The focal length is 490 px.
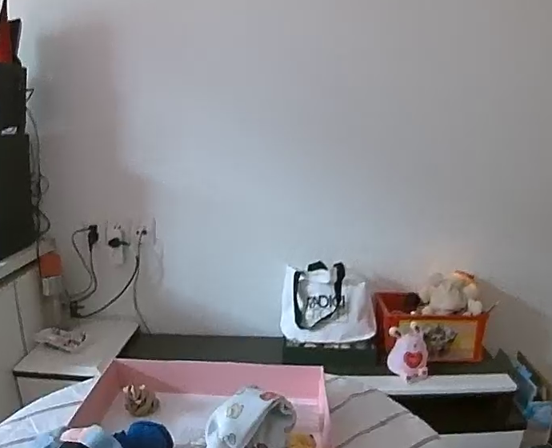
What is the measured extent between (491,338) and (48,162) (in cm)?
173.6

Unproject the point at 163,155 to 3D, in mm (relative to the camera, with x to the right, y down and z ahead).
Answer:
(-371, -234, 1608)

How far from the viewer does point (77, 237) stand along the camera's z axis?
1640 millimetres

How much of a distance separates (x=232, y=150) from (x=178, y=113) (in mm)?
219

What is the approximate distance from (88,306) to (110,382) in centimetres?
116.1

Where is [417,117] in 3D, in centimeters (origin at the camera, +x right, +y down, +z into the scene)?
(46.5, -36.9, 159.1)

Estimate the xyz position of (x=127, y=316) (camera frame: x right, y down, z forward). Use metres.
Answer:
(-0.530, 0.315, 1.680)

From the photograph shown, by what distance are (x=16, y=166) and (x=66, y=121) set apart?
24.6cm

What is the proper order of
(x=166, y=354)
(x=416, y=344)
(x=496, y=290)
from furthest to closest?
(x=496, y=290) > (x=166, y=354) > (x=416, y=344)

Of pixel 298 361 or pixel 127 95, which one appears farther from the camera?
pixel 127 95

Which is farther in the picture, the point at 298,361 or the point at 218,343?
the point at 218,343

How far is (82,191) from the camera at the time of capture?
5.320ft

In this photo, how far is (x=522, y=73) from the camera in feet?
5.118

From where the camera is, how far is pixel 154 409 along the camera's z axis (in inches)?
23.25

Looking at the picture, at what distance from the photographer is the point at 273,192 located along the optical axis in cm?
162.6

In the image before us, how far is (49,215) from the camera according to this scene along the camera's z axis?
64.30 inches

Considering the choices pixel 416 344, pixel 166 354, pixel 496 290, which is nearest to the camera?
pixel 416 344

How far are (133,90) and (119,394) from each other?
1.203 m

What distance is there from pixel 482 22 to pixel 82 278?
5.470 ft

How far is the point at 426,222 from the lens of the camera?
163.8cm

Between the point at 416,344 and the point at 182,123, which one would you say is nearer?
the point at 416,344

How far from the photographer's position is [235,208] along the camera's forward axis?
1.633 metres

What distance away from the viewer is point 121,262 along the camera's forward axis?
1.653 m
